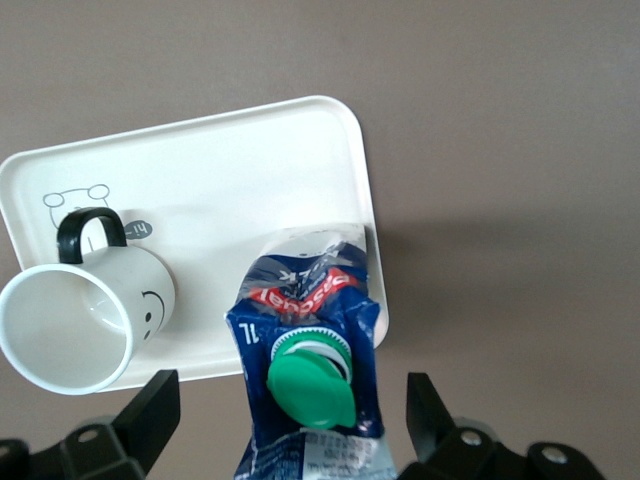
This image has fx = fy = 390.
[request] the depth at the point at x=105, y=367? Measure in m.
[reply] It's roughly 0.275 m from the lens.
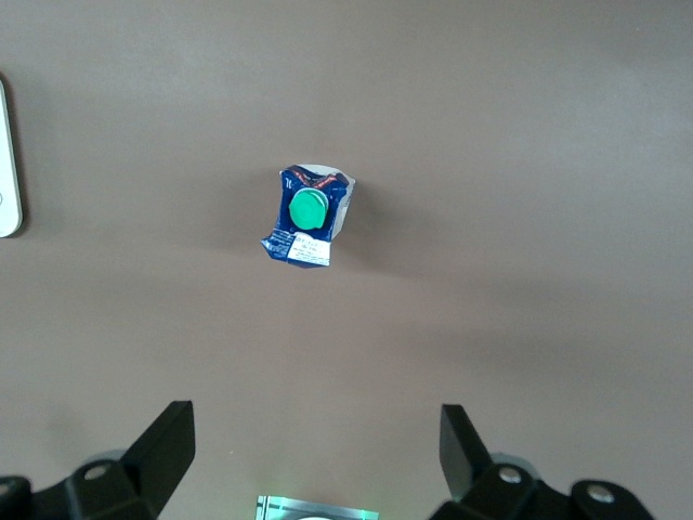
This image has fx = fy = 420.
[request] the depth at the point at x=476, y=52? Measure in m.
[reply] It's roughly 0.493 m from the lens.
